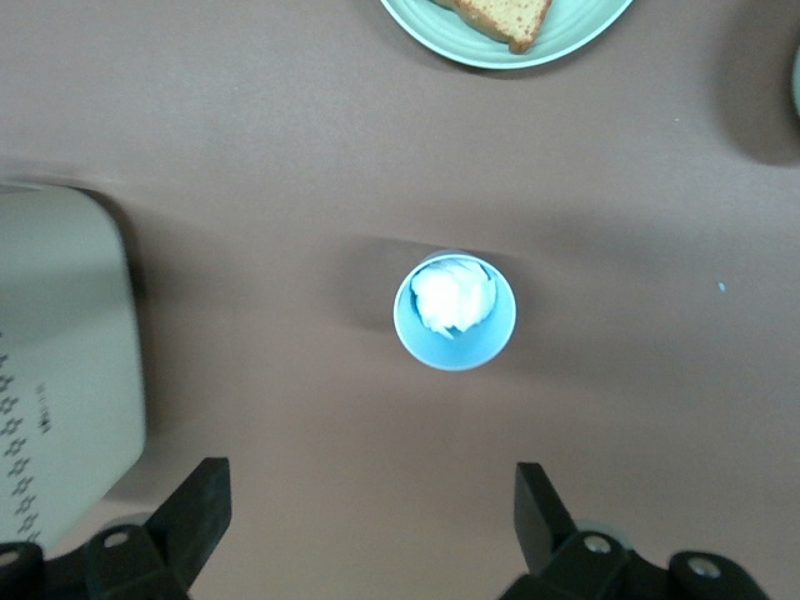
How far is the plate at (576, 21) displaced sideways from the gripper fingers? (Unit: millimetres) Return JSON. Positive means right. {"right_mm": 125}
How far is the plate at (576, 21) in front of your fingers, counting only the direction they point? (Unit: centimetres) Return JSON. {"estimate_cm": 17.7}
